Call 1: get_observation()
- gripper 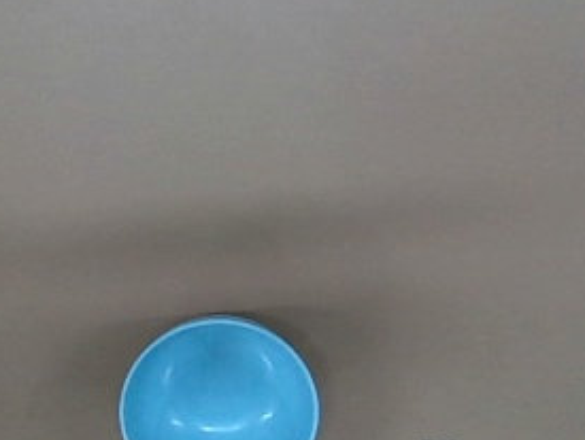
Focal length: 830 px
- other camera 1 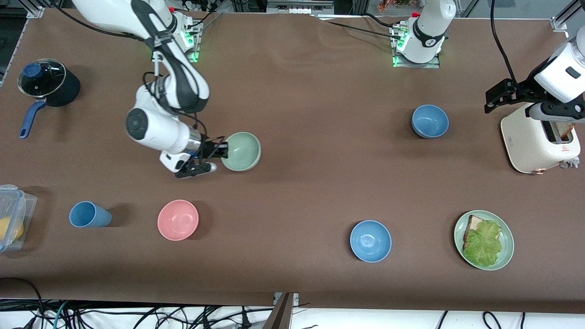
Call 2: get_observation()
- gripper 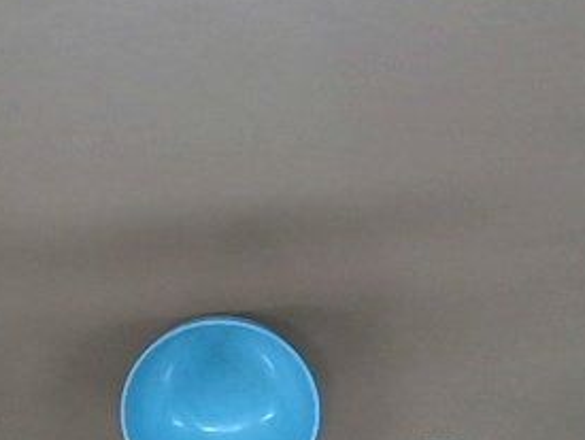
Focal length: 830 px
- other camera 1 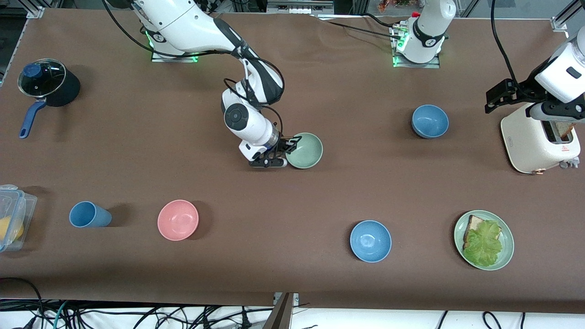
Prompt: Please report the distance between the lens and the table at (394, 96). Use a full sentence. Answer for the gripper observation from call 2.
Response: The image puts the table at (394, 96) at a depth of 57.9cm.

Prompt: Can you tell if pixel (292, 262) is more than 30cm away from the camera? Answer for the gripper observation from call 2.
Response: yes

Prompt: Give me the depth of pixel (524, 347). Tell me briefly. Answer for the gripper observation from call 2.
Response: The z-distance from the camera to pixel (524, 347) is 62.8cm.

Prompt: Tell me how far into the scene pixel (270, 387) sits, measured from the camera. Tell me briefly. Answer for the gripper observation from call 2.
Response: In camera coordinates, pixel (270, 387) has a depth of 60.3cm.

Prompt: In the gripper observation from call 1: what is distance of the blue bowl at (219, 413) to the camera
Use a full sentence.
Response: In camera coordinates, the blue bowl at (219, 413) has a depth of 61.1cm.

